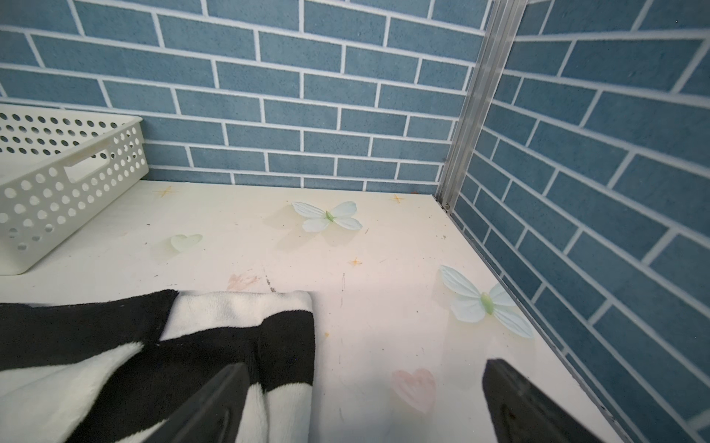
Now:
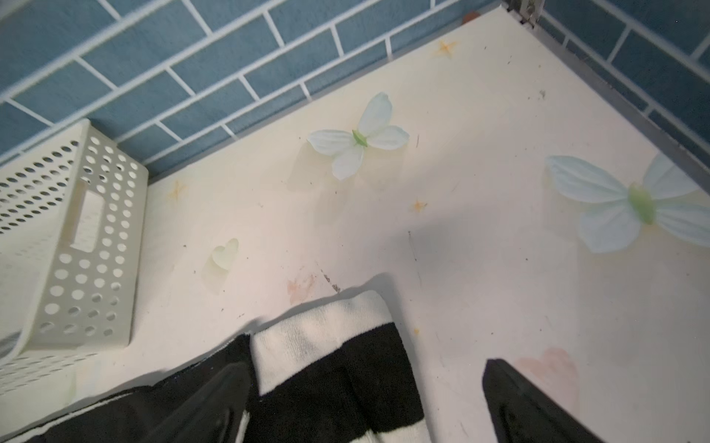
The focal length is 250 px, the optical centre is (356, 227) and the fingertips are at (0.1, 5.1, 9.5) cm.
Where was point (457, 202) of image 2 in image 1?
[382, 269]
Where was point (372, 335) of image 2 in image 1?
[293, 314]
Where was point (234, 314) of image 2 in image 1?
[166, 282]
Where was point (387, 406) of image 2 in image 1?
[285, 365]
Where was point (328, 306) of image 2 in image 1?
[263, 295]
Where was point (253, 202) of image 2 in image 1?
[230, 220]
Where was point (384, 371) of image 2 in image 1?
[291, 342]
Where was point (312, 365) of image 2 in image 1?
[228, 328]
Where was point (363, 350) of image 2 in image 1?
[280, 323]
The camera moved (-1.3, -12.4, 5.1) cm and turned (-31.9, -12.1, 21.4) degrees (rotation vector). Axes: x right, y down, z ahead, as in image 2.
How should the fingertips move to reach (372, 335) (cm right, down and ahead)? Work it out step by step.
Same point in image 1: (293, 314)
Lens distortion: small
With the camera's turn undone = (293, 314) rotated by (31.9, 12.1, -21.4) degrees = (357, 179)
Disparity in y = 179 - 335 = -156 px
Pixels from centre = 179 - 227 = -48 px
Depth = (focal length * move down - pixels from centre * move ahead) / disparity = (250 * (-12.4) - (-48) * 5.1) / (-156) = (-3100 - (-244.8)) / (-156) = -2855.2 / (-156) = 18.3 cm
Right of the camera: about 1.1 cm
Down from the camera: about 7.4 cm
Offset = (right, down, depth) - fingertips = (1.1, 7.4, 18.3) - (0.1, 5.1, 9.5) = (1.0, 2.3, 8.8) cm
Is that point where the fingertips would close? no
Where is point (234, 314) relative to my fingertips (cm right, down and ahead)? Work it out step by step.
Same point in image 1: (166, 282)
Lens distortion: small
With the camera's turn undone = (166, 282) rotated by (31.9, 12.1, -21.4) degrees = (246, 193)
Disparity in y = 193 - 314 = -121 px
Pixels from centre = 193 - 227 = -34 px
Depth = (focal length * move down - pixels from centre * move ahead) / disparity = (250 * (-12.4) - (-34) * 5.1) / (-121) = (-3100 - (-173.4)) / (-121) = -2926.6 / (-121) = 24.2 cm
Right of the camera: about -11.9 cm
Down from the camera: about 7.9 cm
Offset = (right, down, depth) - fingertips = (-11.9, 7.9, 24.2) - (0.1, 5.1, 9.5) = (-12.0, 2.8, 14.7) cm
Is that point where the fingertips would close? no
